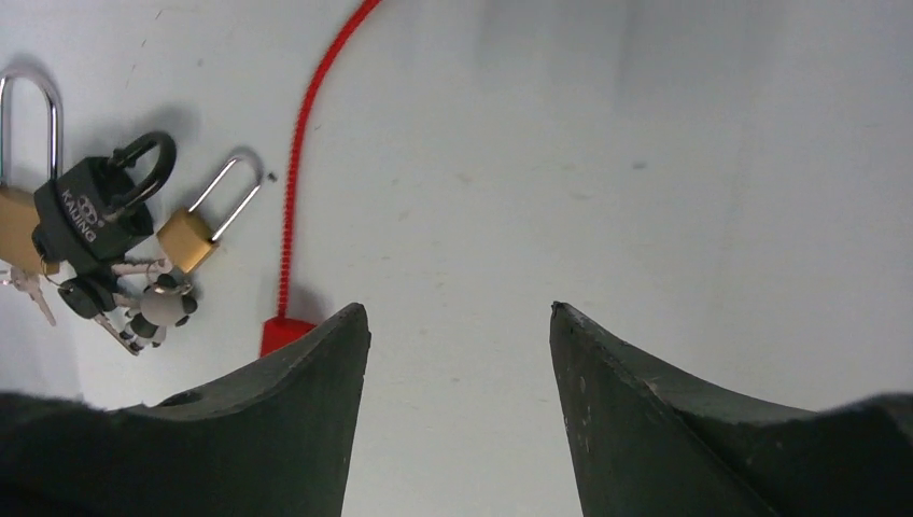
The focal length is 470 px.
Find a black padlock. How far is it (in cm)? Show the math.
Pixel: (89, 201)
Opposite edges: (86, 157), (131, 248)
Size in the image = √((131 − 86)² + (248 − 157)²) = 102 px
True size ≈ 5.5 cm
Distance = focal length × true size / size in the image = 470 × 5.5 / 102 = 25.3 cm
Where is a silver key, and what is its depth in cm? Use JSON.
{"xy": [24, 280], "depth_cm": 32.2}
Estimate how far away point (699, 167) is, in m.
0.20
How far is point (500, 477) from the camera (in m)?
0.25
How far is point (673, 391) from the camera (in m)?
0.08
